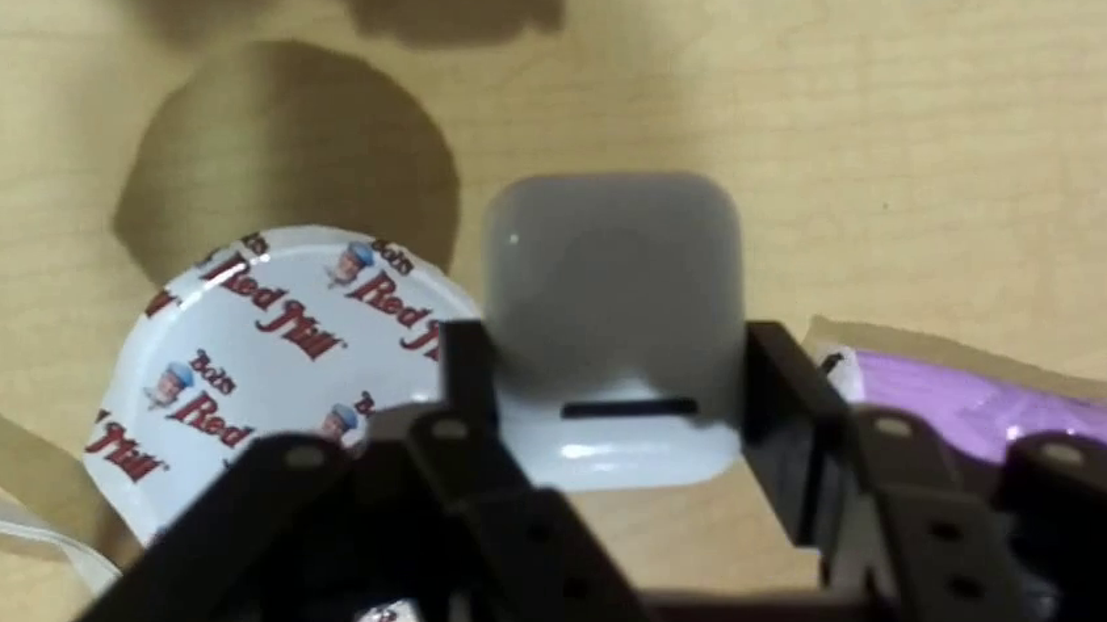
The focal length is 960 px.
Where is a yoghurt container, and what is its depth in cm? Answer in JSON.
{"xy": [284, 340], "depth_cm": 23.0}
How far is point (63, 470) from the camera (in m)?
0.315
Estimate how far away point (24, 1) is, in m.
0.294
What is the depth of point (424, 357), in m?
0.232
